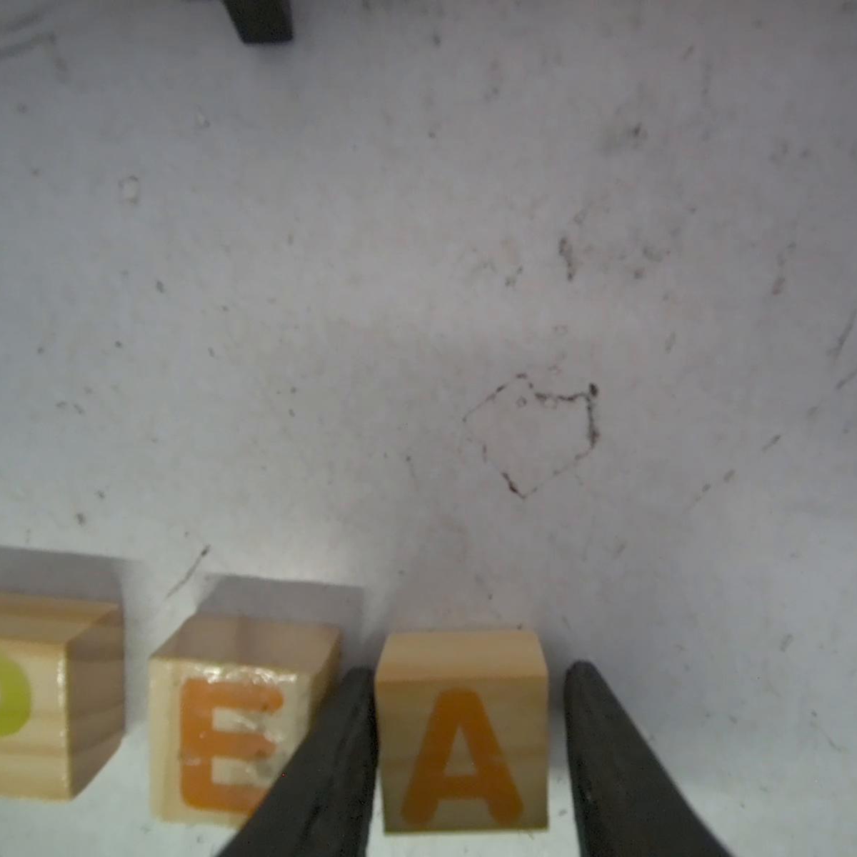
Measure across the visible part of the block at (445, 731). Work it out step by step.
Actual size ≈ 2.9 cm
Endpoints: (379, 733), (547, 729)
Size in the image = √((547 - 379)² + (733 - 729)²) = 168 px
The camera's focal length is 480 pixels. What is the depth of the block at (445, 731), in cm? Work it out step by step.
Depth = focal length × actual size / size in the image = 480 × 2.9 / 168 = 8.3 cm
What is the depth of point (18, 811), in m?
0.102
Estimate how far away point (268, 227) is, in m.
0.087
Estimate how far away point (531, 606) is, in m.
0.096
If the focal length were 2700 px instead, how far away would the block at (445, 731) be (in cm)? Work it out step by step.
Depth = focal length × actual size / size in the image = 2700 × 2.9 / 168 = 46.6 cm
